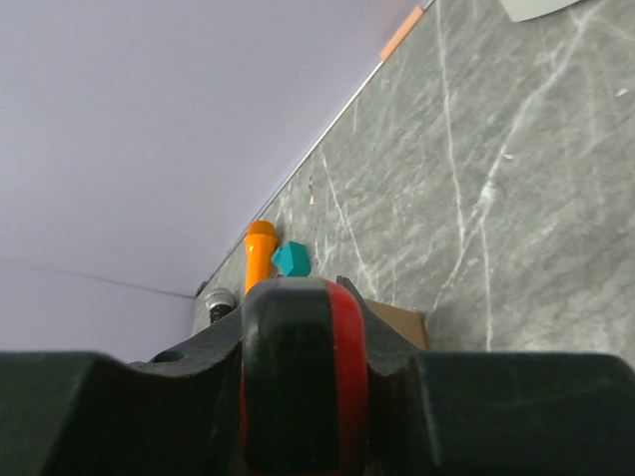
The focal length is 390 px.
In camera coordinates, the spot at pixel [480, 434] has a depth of 2.9cm.
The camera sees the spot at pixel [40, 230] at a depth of 74.1cm.
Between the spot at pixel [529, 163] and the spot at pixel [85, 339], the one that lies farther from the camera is the spot at pixel [85, 339].
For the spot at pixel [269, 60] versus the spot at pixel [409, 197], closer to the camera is the spot at pixel [409, 197].
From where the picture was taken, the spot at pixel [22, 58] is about 48.6cm away.
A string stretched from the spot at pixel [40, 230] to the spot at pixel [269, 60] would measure 55.4cm.
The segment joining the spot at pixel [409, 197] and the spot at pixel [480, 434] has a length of 36.3cm.
